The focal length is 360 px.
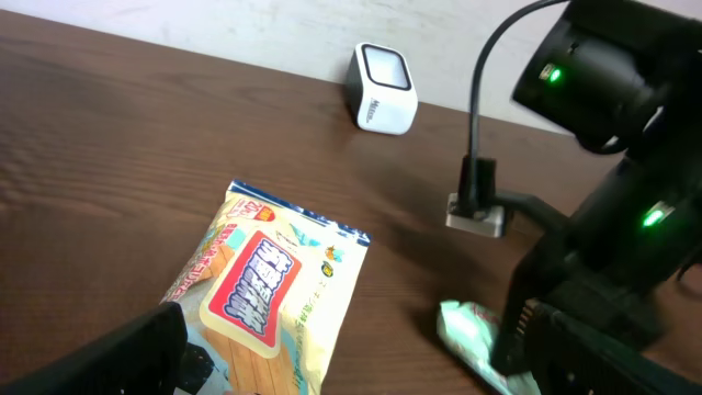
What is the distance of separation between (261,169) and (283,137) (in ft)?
0.244

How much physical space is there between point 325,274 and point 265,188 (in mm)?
129

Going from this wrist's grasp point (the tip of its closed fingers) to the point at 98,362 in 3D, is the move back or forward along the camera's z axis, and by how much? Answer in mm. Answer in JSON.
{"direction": "back", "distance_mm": 29}

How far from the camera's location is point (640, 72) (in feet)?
0.563

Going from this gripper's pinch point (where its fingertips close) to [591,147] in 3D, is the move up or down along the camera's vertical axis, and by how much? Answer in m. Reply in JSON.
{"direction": "up", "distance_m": 0.062}

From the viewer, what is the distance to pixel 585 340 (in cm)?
7.3

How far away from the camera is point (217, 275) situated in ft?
0.671

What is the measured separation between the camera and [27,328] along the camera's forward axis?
204 mm

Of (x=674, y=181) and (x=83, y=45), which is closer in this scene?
(x=674, y=181)

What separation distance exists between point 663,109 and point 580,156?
2.142ft

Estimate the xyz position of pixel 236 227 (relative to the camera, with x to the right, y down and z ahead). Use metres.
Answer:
(-0.082, 0.020, 0.247)

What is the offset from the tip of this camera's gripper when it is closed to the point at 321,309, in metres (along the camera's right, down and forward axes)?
(-0.021, 0.045, 0.156)

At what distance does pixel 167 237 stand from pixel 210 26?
1.231 feet

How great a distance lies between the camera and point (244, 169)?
0.371 metres

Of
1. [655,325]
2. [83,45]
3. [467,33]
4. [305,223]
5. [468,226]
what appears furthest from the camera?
[467,33]

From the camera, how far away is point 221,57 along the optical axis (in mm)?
549

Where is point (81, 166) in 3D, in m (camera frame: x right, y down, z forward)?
(-0.235, -0.028, 0.304)

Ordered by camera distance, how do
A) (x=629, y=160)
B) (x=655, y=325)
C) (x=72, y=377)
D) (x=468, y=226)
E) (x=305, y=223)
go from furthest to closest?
1. (x=305, y=223)
2. (x=468, y=226)
3. (x=629, y=160)
4. (x=655, y=325)
5. (x=72, y=377)

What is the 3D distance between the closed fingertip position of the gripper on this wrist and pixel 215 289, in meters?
0.127

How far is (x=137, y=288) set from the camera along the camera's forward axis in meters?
0.242

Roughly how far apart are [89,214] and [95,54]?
0.940 feet

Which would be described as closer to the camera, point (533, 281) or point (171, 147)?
point (533, 281)

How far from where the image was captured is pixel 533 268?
0.204m

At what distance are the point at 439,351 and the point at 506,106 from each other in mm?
600

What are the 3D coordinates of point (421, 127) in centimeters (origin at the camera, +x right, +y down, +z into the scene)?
(11.3, -11.8, 59.2)

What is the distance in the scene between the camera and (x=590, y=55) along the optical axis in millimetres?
177

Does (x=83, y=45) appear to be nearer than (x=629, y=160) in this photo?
No
